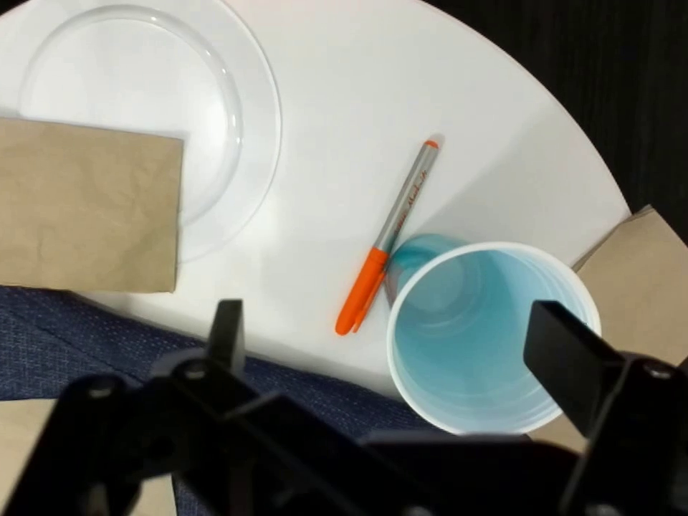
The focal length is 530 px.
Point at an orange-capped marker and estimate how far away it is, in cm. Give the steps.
Position in the image: (388, 238)
Edges: (342, 335), (436, 142)
Span in pixels = sqrt((436 - 342)^2 + (335 - 142)^2) = 215 px
Physical span ≈ 14.2 cm
Depth = focal length * physical span / span in pixels = 530 * 14.2 / 215 = 35.0 cm
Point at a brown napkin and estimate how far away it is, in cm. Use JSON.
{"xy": [658, 286], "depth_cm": 37.0}
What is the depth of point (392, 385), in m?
0.378
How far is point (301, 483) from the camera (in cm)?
7.9
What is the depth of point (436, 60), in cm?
32.8
